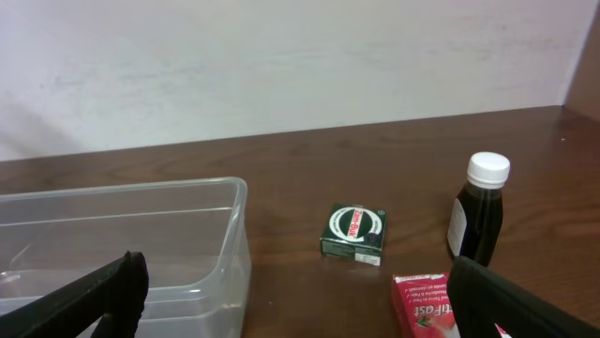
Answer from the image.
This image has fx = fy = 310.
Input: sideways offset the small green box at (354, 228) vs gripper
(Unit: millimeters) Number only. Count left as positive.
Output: -60
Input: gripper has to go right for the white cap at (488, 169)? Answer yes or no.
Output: Yes
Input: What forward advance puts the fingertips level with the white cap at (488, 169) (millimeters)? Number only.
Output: 154
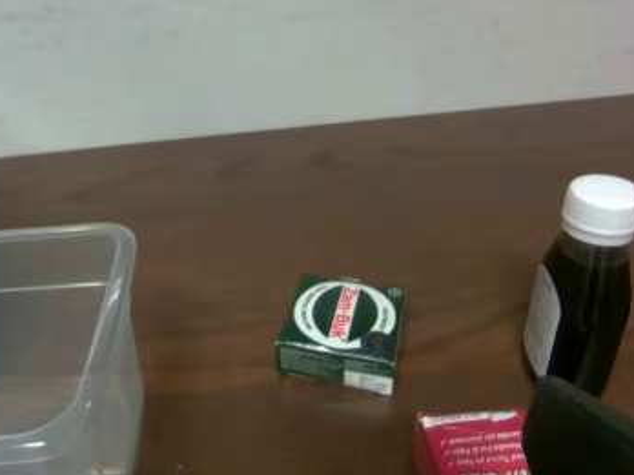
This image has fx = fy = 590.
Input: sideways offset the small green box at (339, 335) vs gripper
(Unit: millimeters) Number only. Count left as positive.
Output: -56
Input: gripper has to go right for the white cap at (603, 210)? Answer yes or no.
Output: Yes
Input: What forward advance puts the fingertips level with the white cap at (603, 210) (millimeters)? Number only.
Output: 153
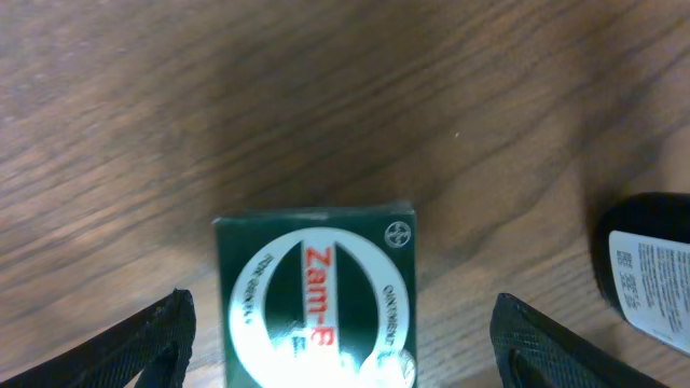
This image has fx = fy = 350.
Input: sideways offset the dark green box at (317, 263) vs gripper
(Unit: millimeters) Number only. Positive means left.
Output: 8
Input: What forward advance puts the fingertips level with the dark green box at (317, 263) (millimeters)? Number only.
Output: 18
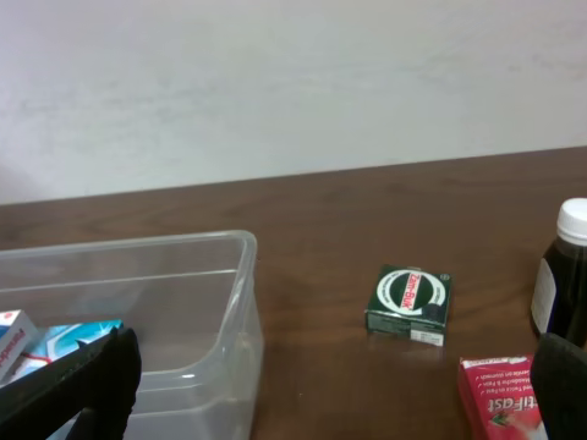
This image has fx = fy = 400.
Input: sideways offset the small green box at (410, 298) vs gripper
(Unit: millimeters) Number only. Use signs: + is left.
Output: -59
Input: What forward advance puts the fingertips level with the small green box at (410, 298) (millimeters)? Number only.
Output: 193
